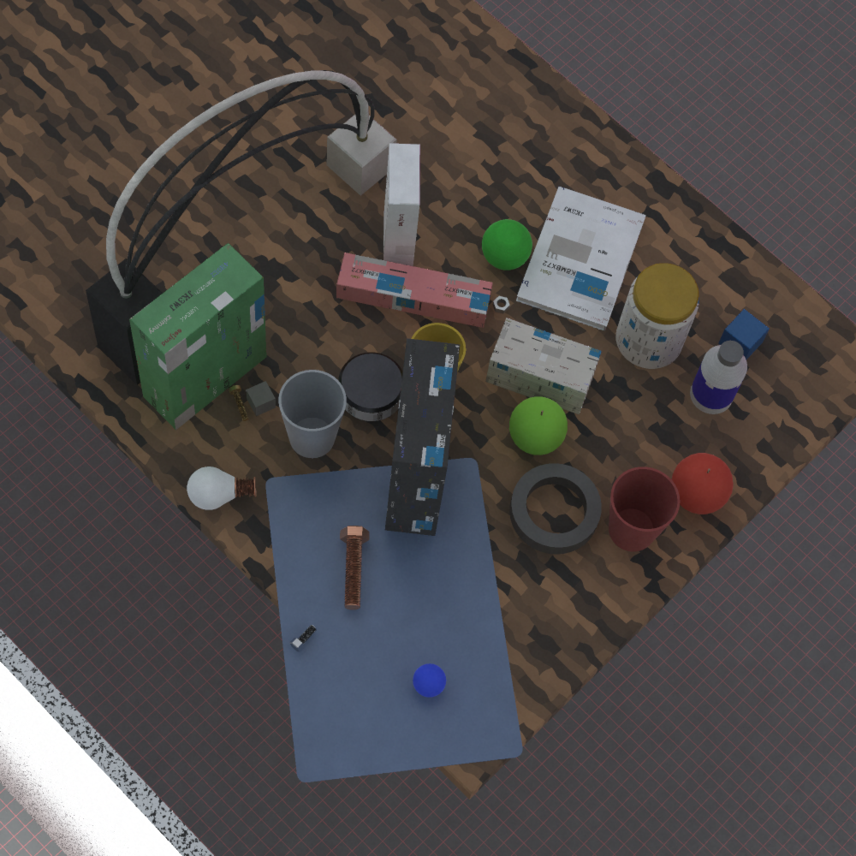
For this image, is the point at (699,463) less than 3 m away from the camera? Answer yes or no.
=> Yes
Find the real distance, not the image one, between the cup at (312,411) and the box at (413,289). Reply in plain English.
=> The box at (413,289) lies at a distance from the cup at (312,411) of about 0.21 m.
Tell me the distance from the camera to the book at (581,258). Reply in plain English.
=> The range from the camera to the book at (581,258) is 2.51 m.
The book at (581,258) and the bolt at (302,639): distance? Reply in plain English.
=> The segment joining the book at (581,258) and the bolt at (302,639) has a length of 0.64 m.
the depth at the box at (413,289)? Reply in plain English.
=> The image puts the box at (413,289) at a depth of 2.45 m.
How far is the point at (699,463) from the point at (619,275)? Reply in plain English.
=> The point at (699,463) and the point at (619,275) sit about 0.31 m from each other.
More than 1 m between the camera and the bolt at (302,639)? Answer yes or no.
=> Yes
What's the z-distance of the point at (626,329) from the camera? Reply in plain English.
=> The depth at the point at (626,329) is 2.42 m.
